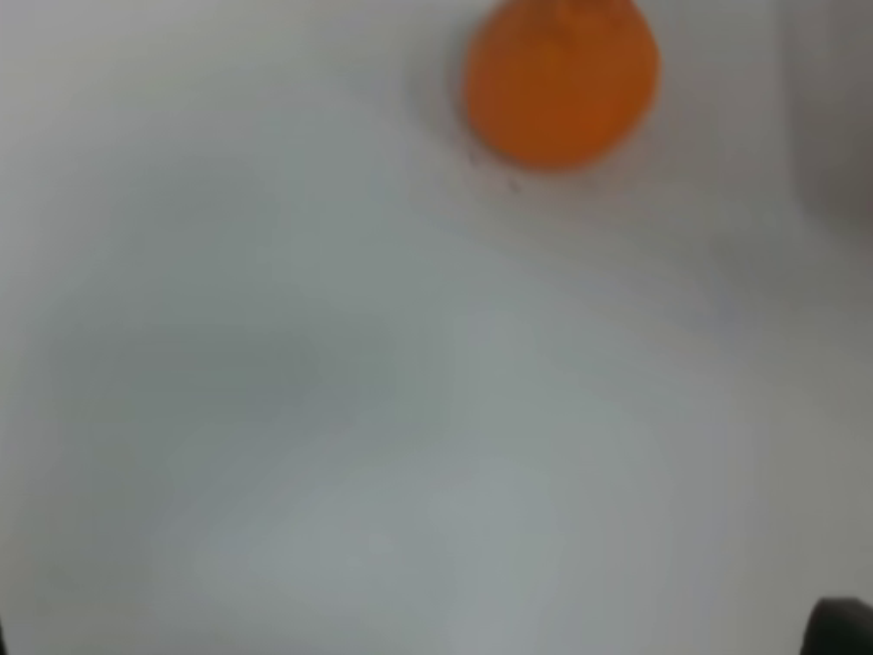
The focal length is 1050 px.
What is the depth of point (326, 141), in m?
0.48
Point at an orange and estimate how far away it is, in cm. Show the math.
Pixel: (562, 78)
Edge pixels: (465, 84), (657, 84)
Span in the image = 657 - 465 = 192 px
Real span: about 8.1 cm
Distance = focal length * real span / span in the image = 1050 * 8.1 / 192 = 44.3 cm
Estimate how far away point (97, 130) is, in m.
0.48
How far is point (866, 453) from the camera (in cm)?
38.7
